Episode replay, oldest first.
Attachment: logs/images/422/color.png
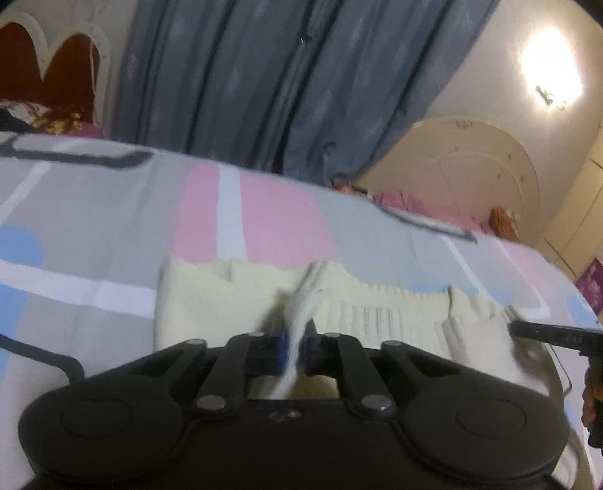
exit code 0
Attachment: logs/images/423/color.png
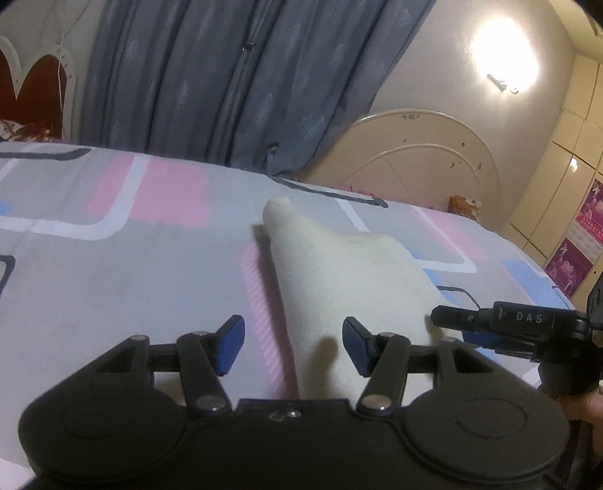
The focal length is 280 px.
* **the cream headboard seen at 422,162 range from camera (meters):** 1.52
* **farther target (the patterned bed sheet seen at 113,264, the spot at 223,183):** spot at 223,183
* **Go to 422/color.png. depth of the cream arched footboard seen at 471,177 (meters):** 1.39
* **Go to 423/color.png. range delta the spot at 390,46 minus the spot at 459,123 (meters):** -0.42
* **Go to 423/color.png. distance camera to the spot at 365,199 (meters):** 0.55
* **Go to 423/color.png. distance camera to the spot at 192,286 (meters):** 0.23
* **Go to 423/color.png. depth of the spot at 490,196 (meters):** 1.82
